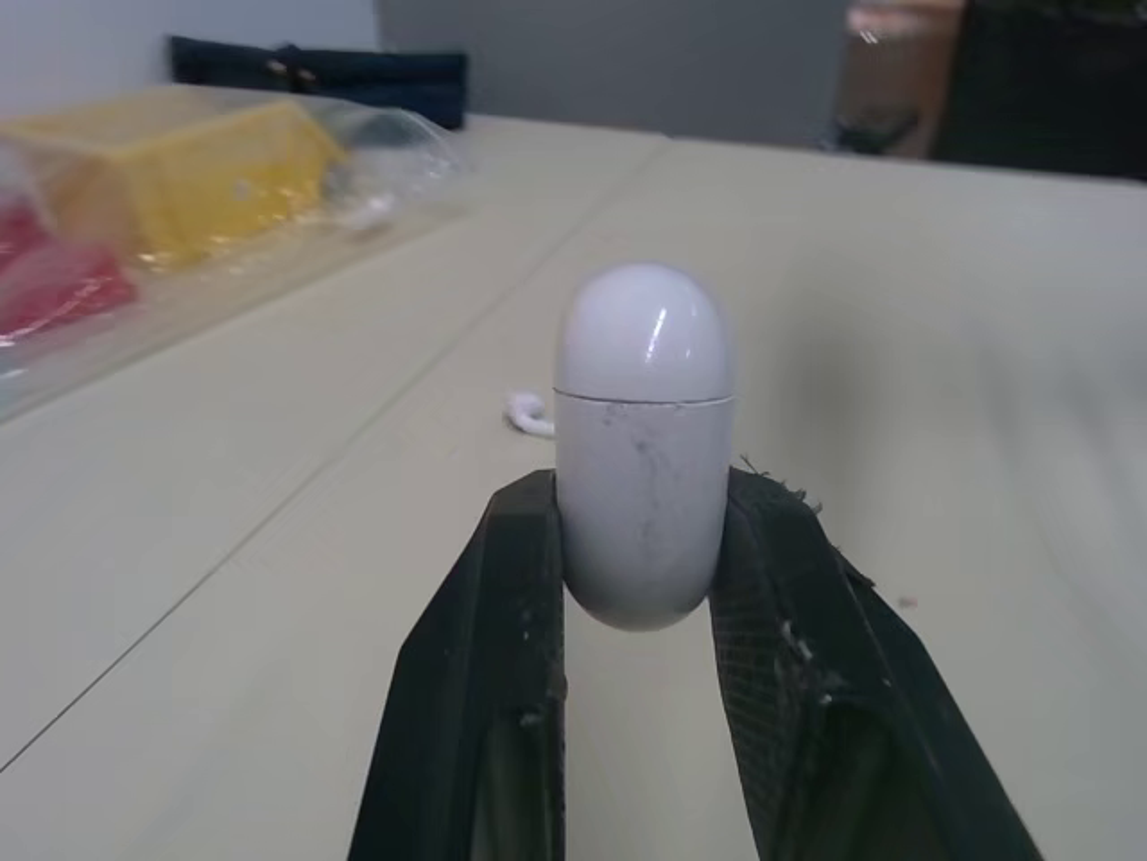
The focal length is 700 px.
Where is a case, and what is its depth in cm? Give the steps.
Location: (644, 451)
Edge pixels: (644, 264), (644, 630)
Size in pixels = 630 − 264 = 366 px
Physical size ≈ 4.1 cm
Depth = focal length × physical size ÷ size in pixels = 700 × 4.1 ÷ 366 = 7.8 cm
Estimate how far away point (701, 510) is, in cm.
7.6
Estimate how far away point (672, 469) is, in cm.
7.4
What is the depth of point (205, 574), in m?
0.22
